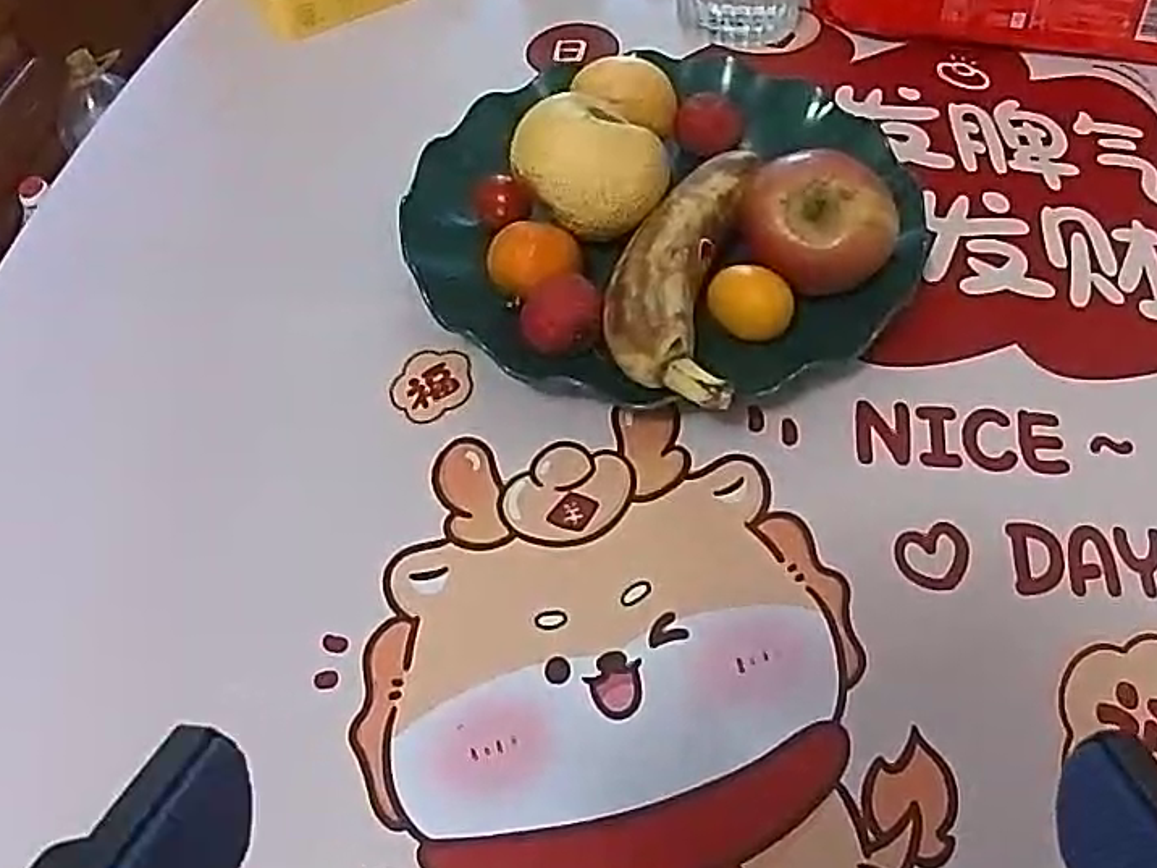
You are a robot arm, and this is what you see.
Input: From the point of view of a person staring straight into this camera, is the red apple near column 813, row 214 toward their right or left?
Output: left
Input: Looking at this photo directly, which side of the picture is the red apple on, right or left?
Output: right
